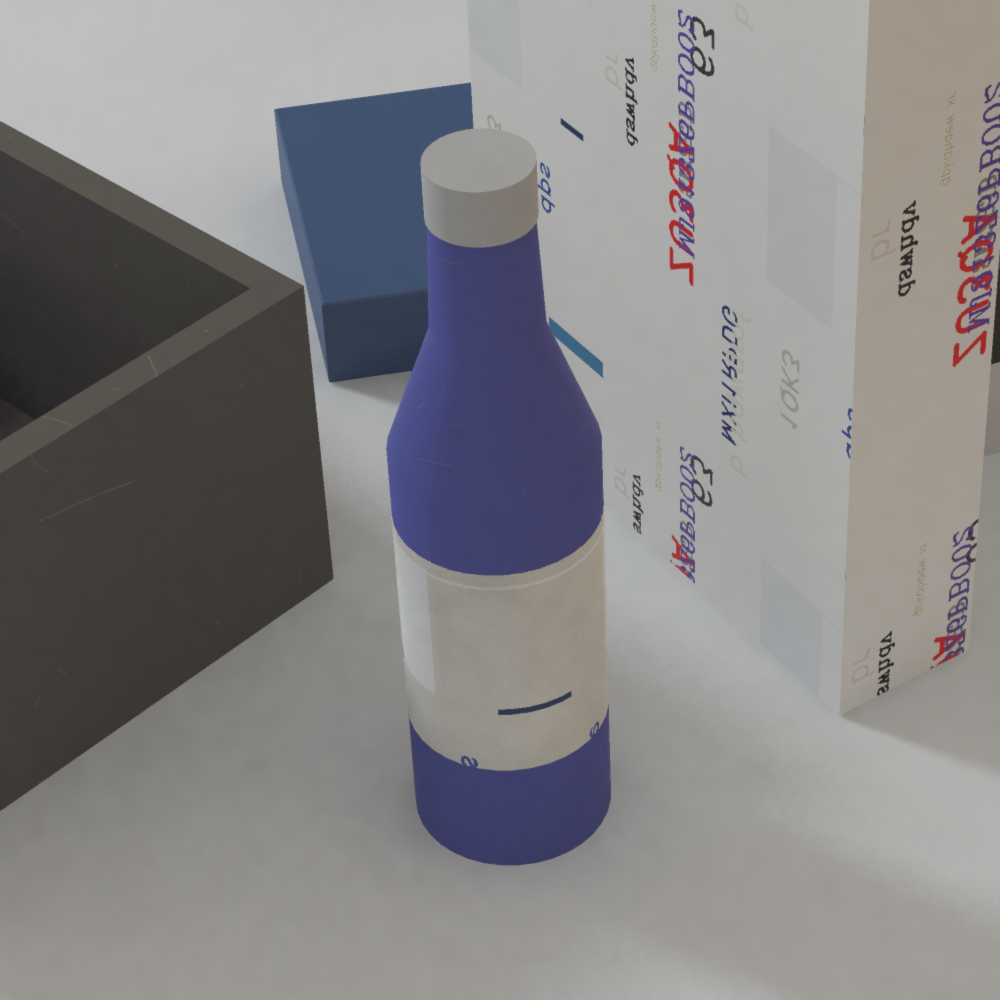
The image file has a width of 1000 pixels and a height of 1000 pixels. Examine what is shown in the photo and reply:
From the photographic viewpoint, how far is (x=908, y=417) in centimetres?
88.1

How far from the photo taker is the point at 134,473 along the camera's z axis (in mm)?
905

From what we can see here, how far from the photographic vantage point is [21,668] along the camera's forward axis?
35.62 inches

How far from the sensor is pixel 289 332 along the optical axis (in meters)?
0.93

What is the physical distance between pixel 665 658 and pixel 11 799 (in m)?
0.21

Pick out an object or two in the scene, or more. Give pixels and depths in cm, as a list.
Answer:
- bottle [498, 530]: 81.6 cm

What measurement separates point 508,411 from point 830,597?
161 millimetres

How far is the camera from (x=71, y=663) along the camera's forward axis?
0.92 meters

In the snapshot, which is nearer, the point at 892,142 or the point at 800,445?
the point at 892,142

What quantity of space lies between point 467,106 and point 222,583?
0.917ft

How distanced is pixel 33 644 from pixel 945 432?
280mm

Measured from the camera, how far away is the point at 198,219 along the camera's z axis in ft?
3.85

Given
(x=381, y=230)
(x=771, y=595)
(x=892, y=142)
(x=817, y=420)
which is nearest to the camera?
(x=892, y=142)

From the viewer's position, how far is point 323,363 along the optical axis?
1096 millimetres

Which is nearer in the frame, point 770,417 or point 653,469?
point 770,417

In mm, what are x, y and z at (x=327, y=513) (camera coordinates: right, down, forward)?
(-59, 5, 1030)

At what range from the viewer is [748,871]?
89.3 centimetres

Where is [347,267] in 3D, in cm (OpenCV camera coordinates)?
(-5.5, -8.4, 108.1)
